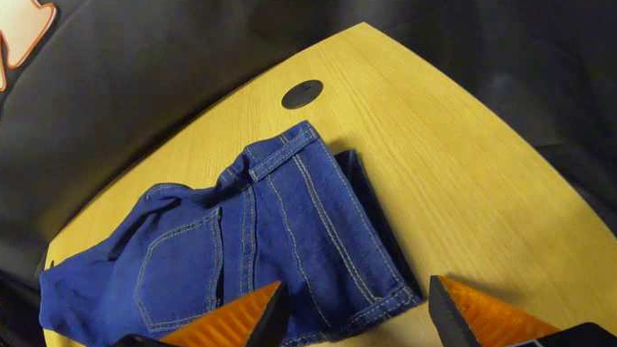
* **pixel <183, 296> distance from lens:** 22 cm
* **the jeans at <246, 240>–pixel <258, 285> distance:** 5 cm
* **pixel <534, 220> depth (from camera):** 15 cm
* **pixel <567, 29>/the jeans at <246, 240> closer to camera:** The jeans at <246, 240>
* **distance from pixel <534, 220> to pixel <567, 29>:** 44 cm
* **pixel <258, 285> z-depth:** 20 cm
* **distance between pixel <117, 190> and pixel <317, 258>:** 50 cm
* **viewer distance to pixel <117, 190>:** 49 cm
